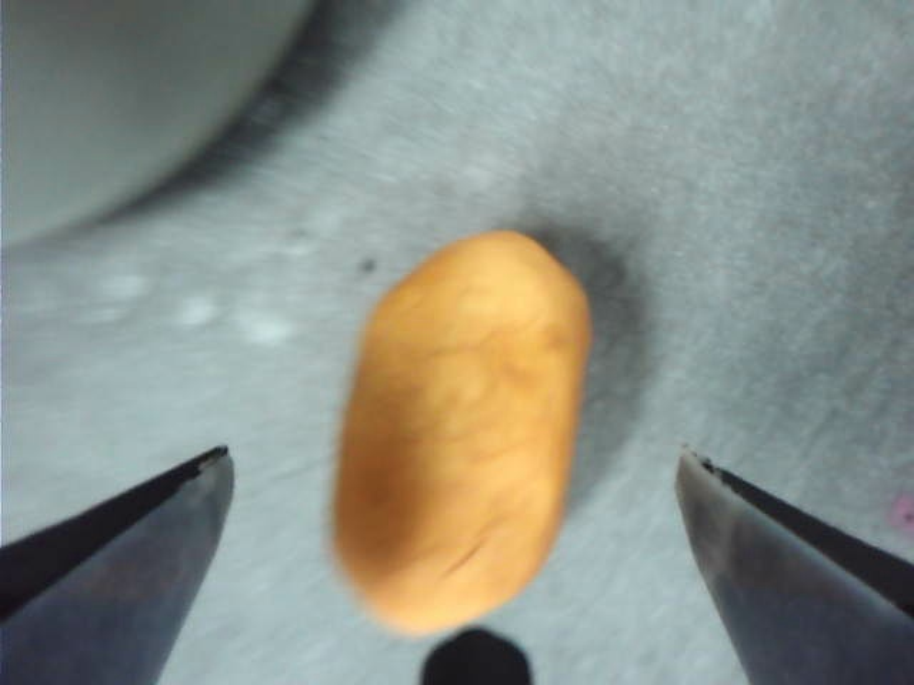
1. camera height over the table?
Approximately 18.3 cm.
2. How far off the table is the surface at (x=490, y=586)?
Approximately 5.1 cm.
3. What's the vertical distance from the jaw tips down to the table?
Approximately 5.9 cm.
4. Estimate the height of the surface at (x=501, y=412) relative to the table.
Approximately 5.0 cm.
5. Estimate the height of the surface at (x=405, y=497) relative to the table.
Approximately 5.3 cm.
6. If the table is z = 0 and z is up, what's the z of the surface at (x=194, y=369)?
Approximately 0.0 cm.
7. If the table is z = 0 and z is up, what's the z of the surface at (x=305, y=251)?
Approximately 0.0 cm.
